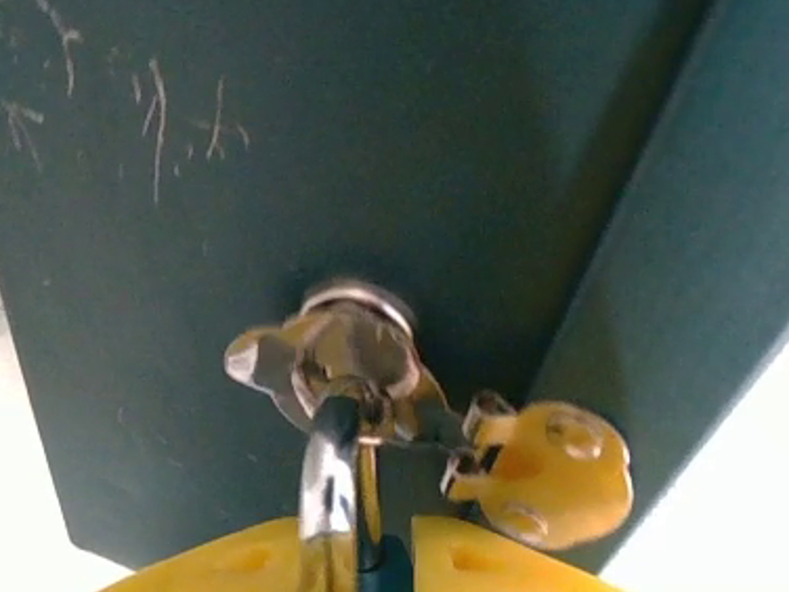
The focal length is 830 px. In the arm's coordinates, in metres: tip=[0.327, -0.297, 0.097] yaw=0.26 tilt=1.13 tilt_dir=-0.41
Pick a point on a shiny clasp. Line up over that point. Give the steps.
Shiny clasp: at (359, 343)
Going straight down, the gripper lands at: (22, 350)
Gap right in the image ≈ 0.014 m
Gap up in the image ≈ 0.023 m
Image right, in the arm's axes = (cos(yaw), sin(yaw)) = (cos(0.26), sin(0.26)) = (0.966, 0.257)
Image up, in the arm's axes = (-sin(yaw), cos(yaw)) = (-0.257, 0.966)
Move = gap right × image right + gap up × image up = 0.014 × (0.966, 0.257) + 0.023 × (-0.257, 0.966) = (0.008, 0.026) m
Target = tip + move = (0.327, -0.297) + (0.008, 0.026) = (0.335, -0.271) m
Length of the move = √(0.008² + 0.026²) = 0.027 m
Lined up before the move (within 0.02 m)? 0.027 ≥ 0.02, so no
